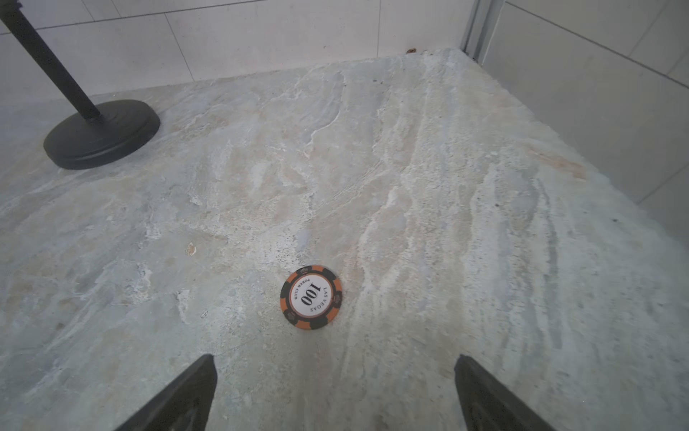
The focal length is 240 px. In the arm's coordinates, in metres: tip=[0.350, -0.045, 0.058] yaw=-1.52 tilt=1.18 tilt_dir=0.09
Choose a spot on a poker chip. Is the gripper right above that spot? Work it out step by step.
Poker chip: pixel (311, 297)
Spot straight below the gripper: (341, 388)
Error right in the picture ≈ -0.020 m
Error up in the picture ≈ 0.047 m
Picture right, in the arm's axes = (cos(yaw), sin(yaw)) = (cos(-1.52), sin(-1.52)) = (0.051, -0.999)
Picture up, in the arm's axes = (-sin(yaw), cos(yaw)) = (0.999, 0.051)
Move = error right × picture right + error up × picture up = -0.020 × (0.051, -0.999) + 0.047 × (0.999, 0.051) = (0.046, 0.022) m
New position = tip + move = (0.350, -0.045) + (0.046, 0.022) = (0.396, -0.023) m
Distance to move = √(0.046² + 0.022²) = 0.051 m
Lined up (within 0.02 m)? 0.051 ≥ 0.02, so no
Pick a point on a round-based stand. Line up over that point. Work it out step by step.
Round-based stand: pixel (101, 134)
Spot straight below the gripper: (341, 388)
Error right in the picture ≈ -0.274 m
Error up in the picture ≈ 0.230 m
Picture right, in the arm's axes = (cos(yaw), sin(yaw)) = (cos(-1.52), sin(-1.52)) = (0.051, -0.999)
Picture up, in the arm's axes = (-sin(yaw), cos(yaw)) = (0.999, 0.051)
Move = error right × picture right + error up × picture up = -0.274 × (0.051, -0.999) + 0.230 × (0.999, 0.051) = (0.216, 0.285) m
New position = tip + move = (0.350, -0.045) + (0.216, 0.285) = (0.566, 0.240) m
Distance to move = √(0.216² + 0.285²) = 0.358 m
Already lined up (within 0.02 m)? 0.358 ≥ 0.02, so no
